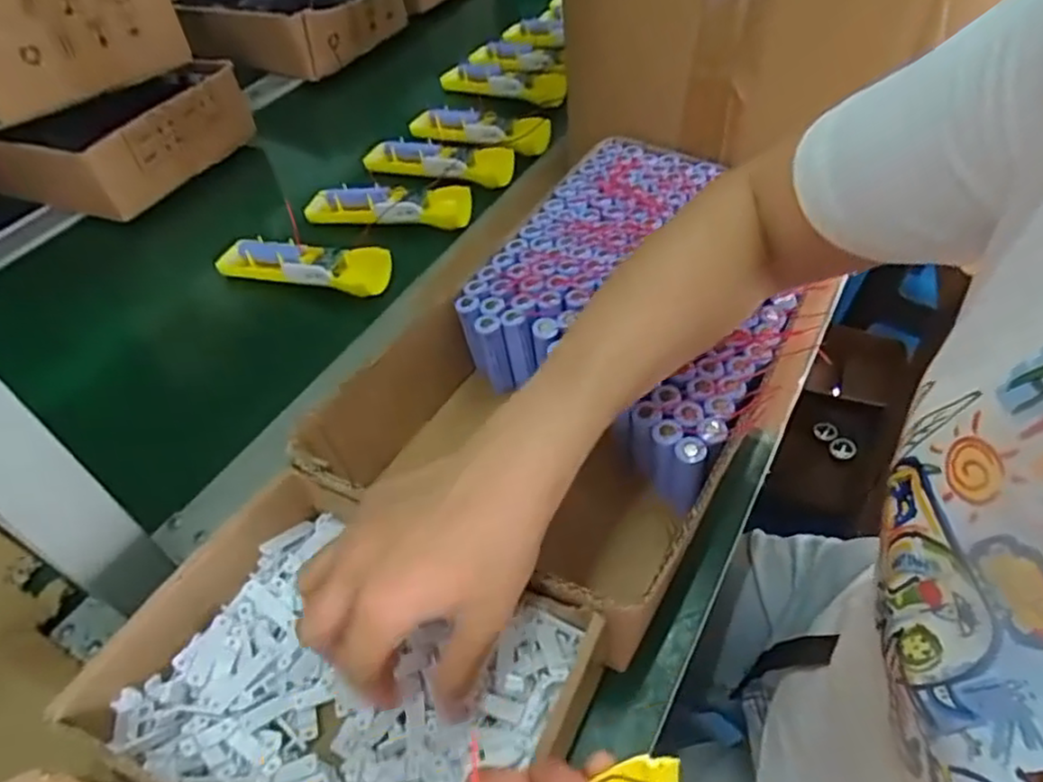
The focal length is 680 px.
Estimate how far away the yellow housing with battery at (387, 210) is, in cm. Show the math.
Opposite edges: (305, 207), (472, 209)
Actual size ≈ 16.6 cm
Size in the image = √((472 − 305)² + (209 − 207)²) = 167 px
Depth = focal length × actual size ÷ size in the image = 680 × 16.6 ÷ 167 = 67.6 cm
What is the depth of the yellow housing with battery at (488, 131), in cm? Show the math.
Opposite edges: (409, 123), (551, 139)
Actual size ≈ 16.1 cm
Size in the image = √((551 − 409)² + (139 − 123)²) = 143 px
Depth = focal length × actual size ÷ size in the image = 680 × 16.1 ÷ 143 = 76.6 cm
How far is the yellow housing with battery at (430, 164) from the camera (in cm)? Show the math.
Opposite edges: (363, 157), (515, 170)
Actual size ≈ 16.2 cm
Size in the image = √((515 − 363)² + (170 − 157)²) = 153 px
Depth = focal length × actual size ÷ size in the image = 680 × 16.2 ÷ 153 = 72.0 cm
